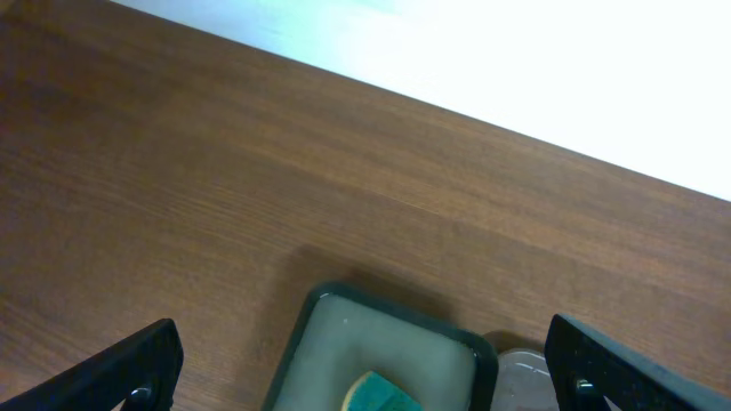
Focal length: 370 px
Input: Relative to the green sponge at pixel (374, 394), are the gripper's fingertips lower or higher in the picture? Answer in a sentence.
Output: In the picture, the gripper's fingertips appear higher than the green sponge at pixel (374, 394).
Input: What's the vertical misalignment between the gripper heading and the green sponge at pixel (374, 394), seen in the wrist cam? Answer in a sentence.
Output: Offset is 0.223 m down.
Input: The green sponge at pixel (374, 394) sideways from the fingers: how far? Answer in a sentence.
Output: I'd say 0.007 m to the right.
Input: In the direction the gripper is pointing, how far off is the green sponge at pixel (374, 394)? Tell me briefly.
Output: Around 0.151 m to go.
